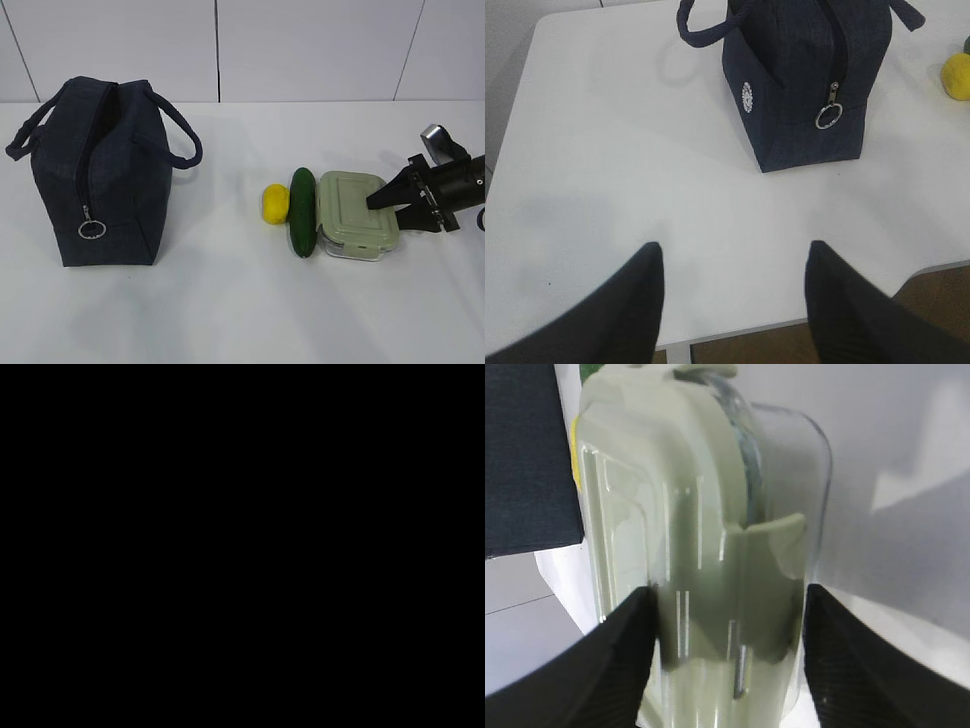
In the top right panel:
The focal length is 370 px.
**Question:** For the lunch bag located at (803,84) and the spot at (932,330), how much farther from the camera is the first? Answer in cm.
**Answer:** Around 28.5 cm, I think.

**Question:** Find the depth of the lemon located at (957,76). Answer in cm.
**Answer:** About 50.9 cm from the camera.

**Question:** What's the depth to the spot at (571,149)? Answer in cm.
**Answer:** It's roughly 49.4 cm from the lens.

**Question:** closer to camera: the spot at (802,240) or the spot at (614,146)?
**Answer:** Going with the spot at (802,240).

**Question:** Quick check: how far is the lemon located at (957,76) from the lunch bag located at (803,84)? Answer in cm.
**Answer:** Just about 28.6 cm.

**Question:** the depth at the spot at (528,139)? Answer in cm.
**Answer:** That's 50.6 cm.

